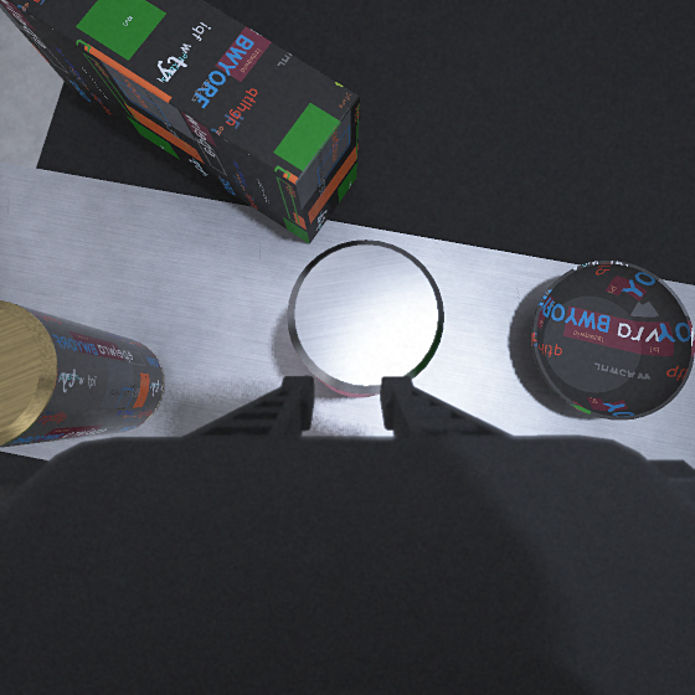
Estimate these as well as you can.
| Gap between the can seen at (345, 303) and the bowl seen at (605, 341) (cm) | 7 |
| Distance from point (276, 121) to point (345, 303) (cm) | 11 |
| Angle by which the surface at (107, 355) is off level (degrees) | 90 |
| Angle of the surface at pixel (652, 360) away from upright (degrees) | 45 |
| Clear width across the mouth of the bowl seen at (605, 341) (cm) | 10 |
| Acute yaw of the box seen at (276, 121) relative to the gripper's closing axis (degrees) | 34 |
